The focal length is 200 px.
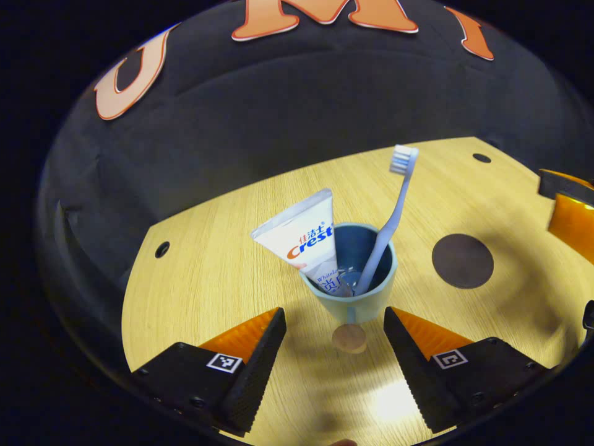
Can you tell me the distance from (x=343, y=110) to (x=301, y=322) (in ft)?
1.46

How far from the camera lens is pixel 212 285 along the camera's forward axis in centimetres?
29.3

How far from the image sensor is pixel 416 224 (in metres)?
0.26

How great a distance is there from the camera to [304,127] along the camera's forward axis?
39.3 centimetres

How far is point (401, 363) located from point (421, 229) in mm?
225

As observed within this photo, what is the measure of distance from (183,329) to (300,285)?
0.729ft

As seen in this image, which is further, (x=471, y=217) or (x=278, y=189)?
(x=278, y=189)

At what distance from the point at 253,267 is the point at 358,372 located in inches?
8.62

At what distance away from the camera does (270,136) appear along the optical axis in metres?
0.40

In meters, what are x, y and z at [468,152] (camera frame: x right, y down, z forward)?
(0.442, -0.221, 0.343)

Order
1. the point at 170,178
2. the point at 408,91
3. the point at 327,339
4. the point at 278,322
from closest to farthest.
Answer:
the point at 278,322
the point at 327,339
the point at 408,91
the point at 170,178

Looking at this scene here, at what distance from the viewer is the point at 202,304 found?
269 mm

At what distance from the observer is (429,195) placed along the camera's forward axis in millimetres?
285

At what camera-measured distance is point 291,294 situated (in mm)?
239

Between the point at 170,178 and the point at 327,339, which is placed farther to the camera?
the point at 170,178

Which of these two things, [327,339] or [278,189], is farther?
[278,189]

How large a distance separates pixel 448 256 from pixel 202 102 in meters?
0.53

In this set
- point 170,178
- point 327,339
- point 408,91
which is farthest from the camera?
point 170,178

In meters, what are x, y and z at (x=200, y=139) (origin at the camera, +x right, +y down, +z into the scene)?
(-0.223, -0.210, 0.371)

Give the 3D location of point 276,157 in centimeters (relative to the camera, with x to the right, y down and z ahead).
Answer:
(-5.2, -17.3, 44.1)

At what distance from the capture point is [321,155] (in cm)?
44.7

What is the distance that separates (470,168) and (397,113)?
0.23m

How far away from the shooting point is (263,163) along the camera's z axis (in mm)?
450
